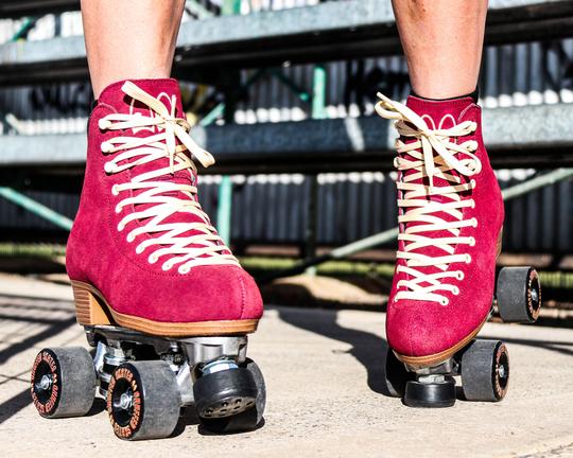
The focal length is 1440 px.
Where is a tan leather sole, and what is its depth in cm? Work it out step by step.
Position in the image: (109, 316)
Opposite edges: (75, 305), (254, 331)
Span in pixels = √((254 − 75)² + (331 − 305)²) = 181 px
Actual span ≈ 15.0 cm
Depth = focal length × actual span / span in pixels = 1440 × 15.0 / 181 = 119.3 cm
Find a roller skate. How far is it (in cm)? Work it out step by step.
Position in the image: (152, 283)
Opposite edges: (133, 83), (165, 436)
Span in pixels = √((165 − 133)² + (436 − 83)²) = 354 px
Actual span ≈ 28.6 cm
Depth = focal length × actual span / span in pixels = 1440 × 28.6 / 354 = 116.3 cm
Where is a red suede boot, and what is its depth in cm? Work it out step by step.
Position in the image: (440, 229)
Opposite edges: (436, 365), (445, 102)
Span in pixels = √((445 − 436)² + (365 − 102)²) = 263 px
Actual span ≈ 23.1 cm
Depth = focal length × actual span / span in pixels = 1440 × 23.1 / 263 = 126.5 cm
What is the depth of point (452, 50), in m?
1.29
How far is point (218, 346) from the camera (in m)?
1.09
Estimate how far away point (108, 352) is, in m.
1.19
